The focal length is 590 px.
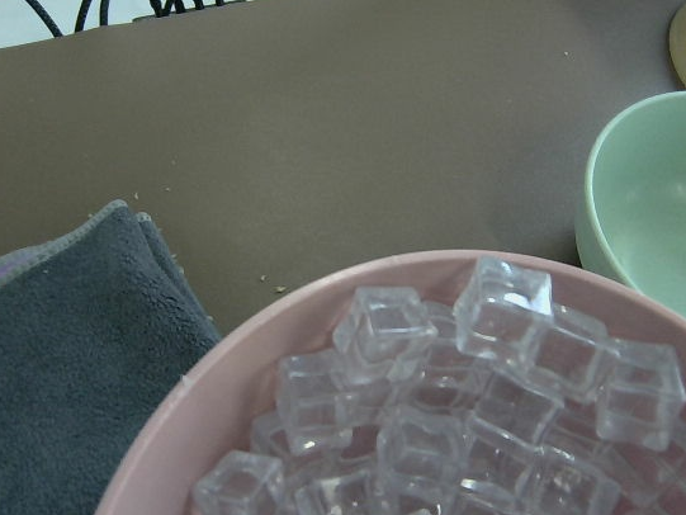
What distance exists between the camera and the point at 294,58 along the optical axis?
0.34 meters

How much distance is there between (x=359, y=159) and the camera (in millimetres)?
310

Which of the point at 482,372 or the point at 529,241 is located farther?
the point at 529,241

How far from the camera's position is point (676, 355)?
17.0 cm

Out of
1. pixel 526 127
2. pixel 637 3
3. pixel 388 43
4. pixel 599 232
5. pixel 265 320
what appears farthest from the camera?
pixel 637 3

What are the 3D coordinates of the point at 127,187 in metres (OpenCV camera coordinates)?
(-0.108, -0.035, 0.296)

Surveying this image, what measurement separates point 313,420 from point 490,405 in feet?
0.18

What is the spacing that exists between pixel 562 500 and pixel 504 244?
138 millimetres

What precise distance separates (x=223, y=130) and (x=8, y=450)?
0.18 metres

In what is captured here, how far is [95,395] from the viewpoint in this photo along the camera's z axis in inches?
9.34

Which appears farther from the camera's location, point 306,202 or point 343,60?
point 343,60

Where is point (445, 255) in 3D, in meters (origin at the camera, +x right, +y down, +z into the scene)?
(0.031, -0.001, 0.174)

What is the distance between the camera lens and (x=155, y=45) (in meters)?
0.34

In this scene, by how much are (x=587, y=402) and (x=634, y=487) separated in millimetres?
31

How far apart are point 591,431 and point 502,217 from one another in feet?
0.47

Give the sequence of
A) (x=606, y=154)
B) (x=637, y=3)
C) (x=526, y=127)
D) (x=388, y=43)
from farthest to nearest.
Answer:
(x=637, y=3), (x=388, y=43), (x=526, y=127), (x=606, y=154)

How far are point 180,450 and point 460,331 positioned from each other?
8.6 cm

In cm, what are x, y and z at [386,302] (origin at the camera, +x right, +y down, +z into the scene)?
(1.3, 1.3, 17.5)

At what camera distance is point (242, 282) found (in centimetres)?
27.5

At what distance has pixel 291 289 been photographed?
0.27 metres

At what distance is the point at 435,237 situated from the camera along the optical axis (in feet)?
0.95

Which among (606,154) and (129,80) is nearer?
(606,154)

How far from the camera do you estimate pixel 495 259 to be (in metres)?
0.17
